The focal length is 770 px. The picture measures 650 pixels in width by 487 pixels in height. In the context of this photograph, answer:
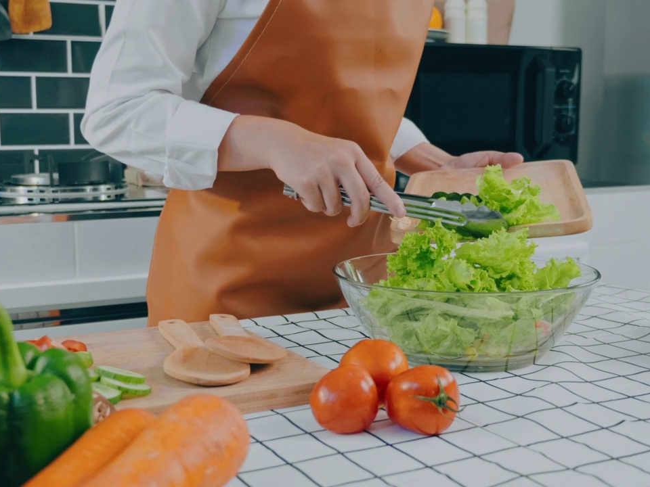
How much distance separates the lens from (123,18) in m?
1.05

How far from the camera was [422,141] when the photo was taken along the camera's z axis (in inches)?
61.2

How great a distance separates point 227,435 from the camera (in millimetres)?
545

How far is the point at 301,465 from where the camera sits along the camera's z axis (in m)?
0.62

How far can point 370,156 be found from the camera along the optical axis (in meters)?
1.27

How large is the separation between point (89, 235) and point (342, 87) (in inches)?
33.3

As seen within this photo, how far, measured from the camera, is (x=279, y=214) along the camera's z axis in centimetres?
121

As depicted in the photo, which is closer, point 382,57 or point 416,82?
point 382,57

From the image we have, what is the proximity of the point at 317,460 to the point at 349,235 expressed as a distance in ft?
2.12

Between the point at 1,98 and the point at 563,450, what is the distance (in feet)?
6.44

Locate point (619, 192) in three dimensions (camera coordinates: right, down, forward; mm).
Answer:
(903, -157, 2397)

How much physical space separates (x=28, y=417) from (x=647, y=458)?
48 cm

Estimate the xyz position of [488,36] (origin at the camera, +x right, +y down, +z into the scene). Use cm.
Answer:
(58, -73, 275)

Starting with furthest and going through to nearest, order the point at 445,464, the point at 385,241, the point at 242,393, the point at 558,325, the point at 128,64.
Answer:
1. the point at 385,241
2. the point at 128,64
3. the point at 558,325
4. the point at 242,393
5. the point at 445,464

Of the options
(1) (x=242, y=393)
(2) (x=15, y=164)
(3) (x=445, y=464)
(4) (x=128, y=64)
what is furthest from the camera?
(2) (x=15, y=164)

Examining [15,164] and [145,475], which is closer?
[145,475]

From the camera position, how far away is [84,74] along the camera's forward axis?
2.27m

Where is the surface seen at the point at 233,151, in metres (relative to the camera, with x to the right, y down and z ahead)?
(-0.12, -0.12, 1.02)

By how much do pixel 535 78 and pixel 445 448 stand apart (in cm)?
190

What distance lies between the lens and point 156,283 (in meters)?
1.33

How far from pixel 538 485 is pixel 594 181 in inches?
86.5

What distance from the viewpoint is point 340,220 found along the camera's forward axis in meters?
1.24

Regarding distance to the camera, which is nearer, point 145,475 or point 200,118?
point 145,475
